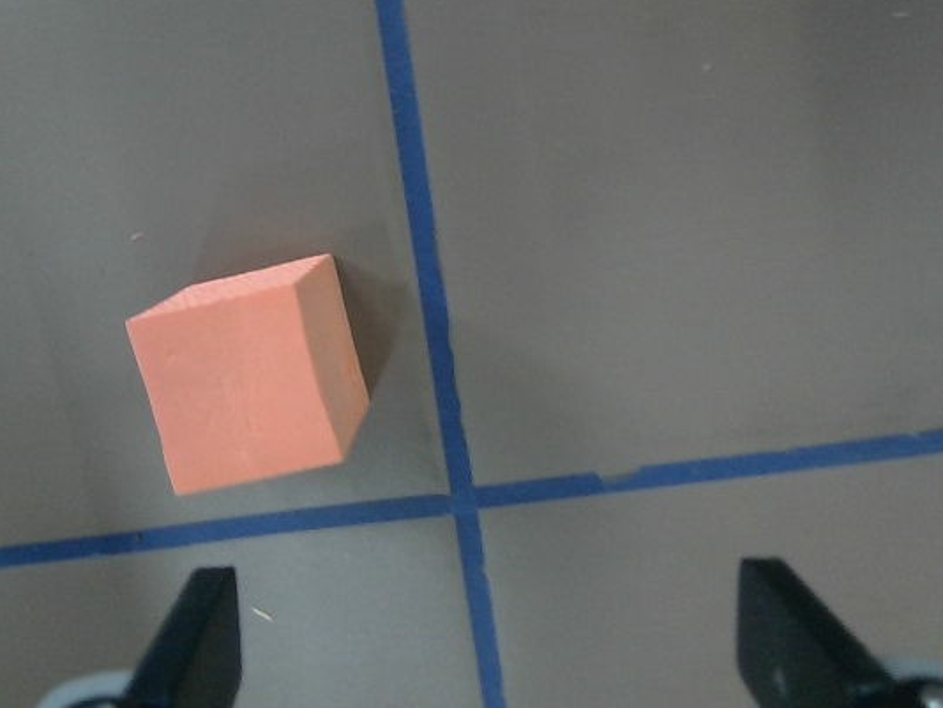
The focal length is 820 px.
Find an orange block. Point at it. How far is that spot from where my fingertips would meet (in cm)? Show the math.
Where the fingertips would meet: pixel (483, 582), depth ≈ 16.0 cm
Orange block: pixel (248, 362), depth ≈ 29.9 cm
Forward = object depth - fingertip depth = 29.9 - 16.0 = 13.9 cm
Right of the fingertips ≈ -7.5 cm
Down from the fingertips ≈ -3.0 cm
Total distance = √(forward² + right² + down²) = √(13.9² + (-7.5)² + (-3.0)²) = 16.1 cm
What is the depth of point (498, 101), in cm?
33.9
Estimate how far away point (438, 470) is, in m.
0.376
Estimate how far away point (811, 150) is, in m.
0.334
